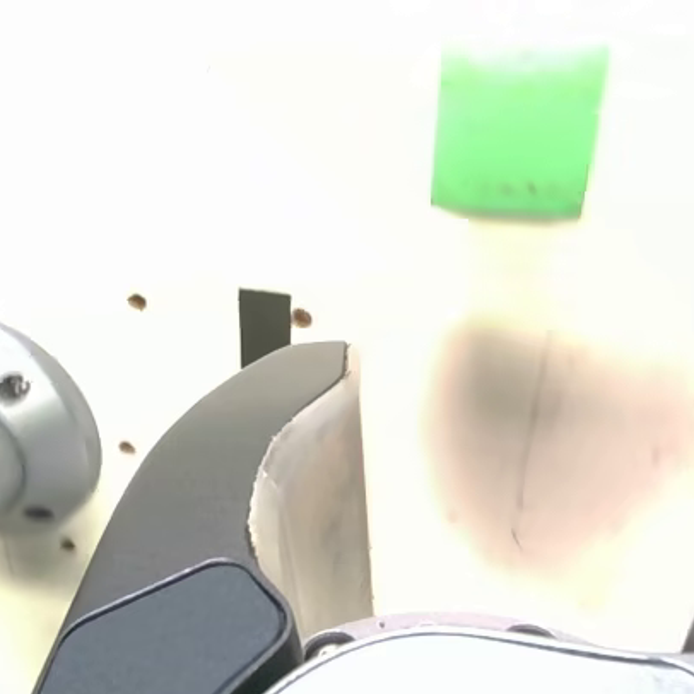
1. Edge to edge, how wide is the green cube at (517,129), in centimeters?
3.9
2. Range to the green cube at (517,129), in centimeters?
16.7
